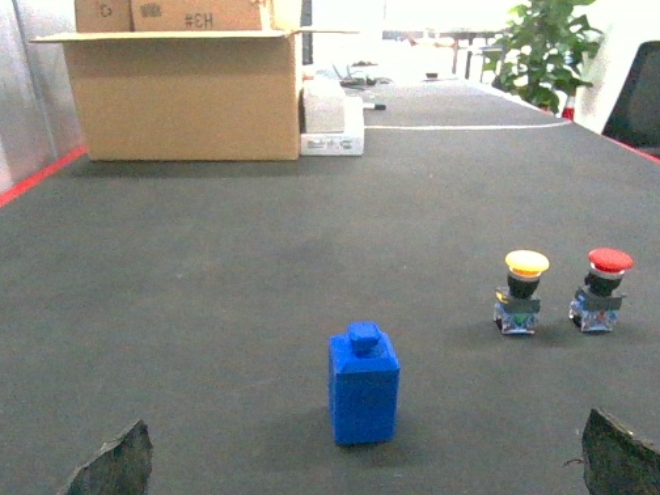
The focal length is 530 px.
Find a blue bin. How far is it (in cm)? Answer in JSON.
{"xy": [363, 359], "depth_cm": 37.4}
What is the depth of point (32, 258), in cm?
72.1
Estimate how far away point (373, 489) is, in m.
0.37
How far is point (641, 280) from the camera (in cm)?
63.7
